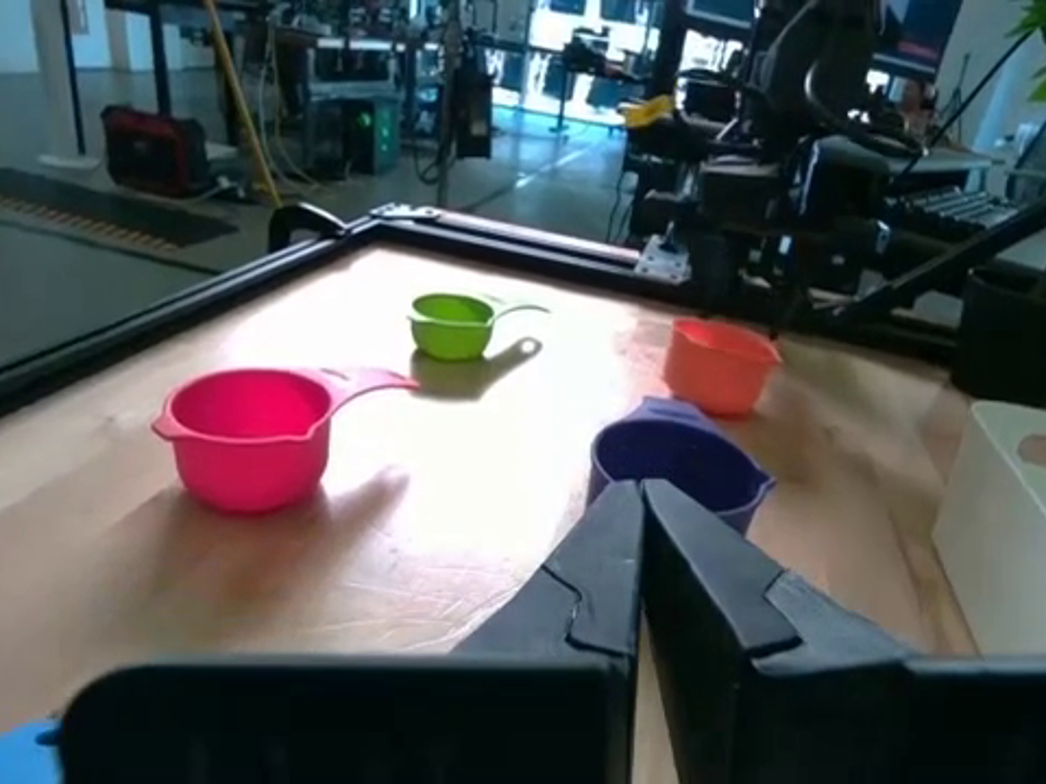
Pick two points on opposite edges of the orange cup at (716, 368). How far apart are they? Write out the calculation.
Actual size ≈ 7.5 cm
Endpoints: (668, 356), (765, 381)
Apparent size = √((765 − 668)² + (381 − 356)²) = 100 px
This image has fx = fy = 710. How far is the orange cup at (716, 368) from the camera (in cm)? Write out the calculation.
Depth = focal length × actual size / apparent size = 710 × 7.5 / 100 = 53.2 cm
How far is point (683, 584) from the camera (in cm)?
8.0
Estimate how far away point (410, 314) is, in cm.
53.6
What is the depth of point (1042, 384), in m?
0.637
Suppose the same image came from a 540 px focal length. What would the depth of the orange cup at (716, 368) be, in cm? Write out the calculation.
Depth = focal length × actual size / apparent size = 540 × 7.5 / 100 = 40.5 cm
